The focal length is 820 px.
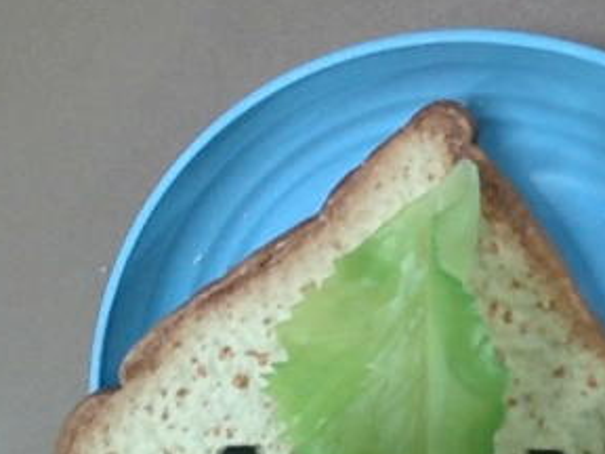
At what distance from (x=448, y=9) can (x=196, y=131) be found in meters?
0.081

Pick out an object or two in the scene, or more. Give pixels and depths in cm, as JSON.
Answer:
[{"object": "bread", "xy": [593, 385], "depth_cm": 17.9}, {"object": "lettuce", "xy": [385, 406], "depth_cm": 18.2}]

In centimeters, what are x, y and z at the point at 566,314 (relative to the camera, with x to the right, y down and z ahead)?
(6.0, 2.0, 18.0)

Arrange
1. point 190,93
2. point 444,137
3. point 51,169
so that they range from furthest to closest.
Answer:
point 51,169 > point 190,93 > point 444,137

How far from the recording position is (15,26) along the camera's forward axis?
263 millimetres

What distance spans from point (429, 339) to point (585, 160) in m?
0.057

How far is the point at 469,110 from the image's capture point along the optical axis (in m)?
0.191

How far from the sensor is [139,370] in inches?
8.21

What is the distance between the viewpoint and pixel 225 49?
0.235 m

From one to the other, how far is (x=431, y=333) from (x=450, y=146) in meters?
0.043

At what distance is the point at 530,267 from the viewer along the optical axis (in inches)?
7.17

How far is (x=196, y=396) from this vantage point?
203mm

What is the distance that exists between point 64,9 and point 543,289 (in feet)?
0.542

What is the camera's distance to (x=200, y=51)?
0.238 m

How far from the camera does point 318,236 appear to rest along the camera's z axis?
0.197m

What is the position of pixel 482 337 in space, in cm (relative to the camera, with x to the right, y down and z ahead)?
(4.1, 2.5, 18.2)

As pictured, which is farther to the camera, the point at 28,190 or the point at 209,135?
the point at 28,190

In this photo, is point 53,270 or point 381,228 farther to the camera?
point 53,270
